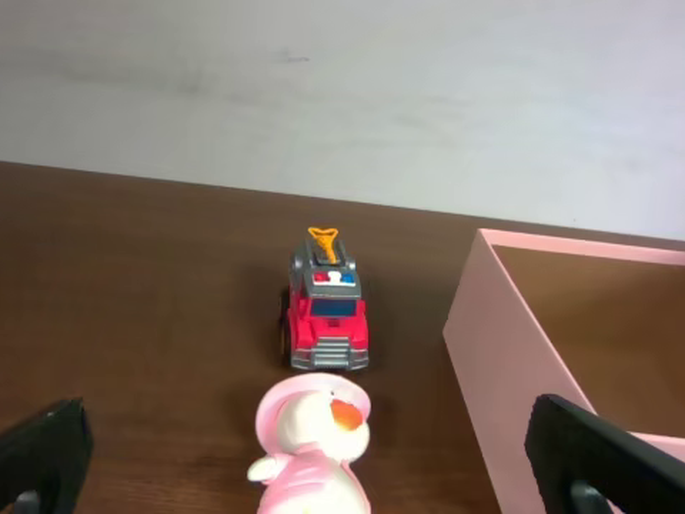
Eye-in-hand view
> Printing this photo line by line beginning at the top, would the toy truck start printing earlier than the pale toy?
Yes.
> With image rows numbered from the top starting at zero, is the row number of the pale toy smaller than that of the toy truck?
No.
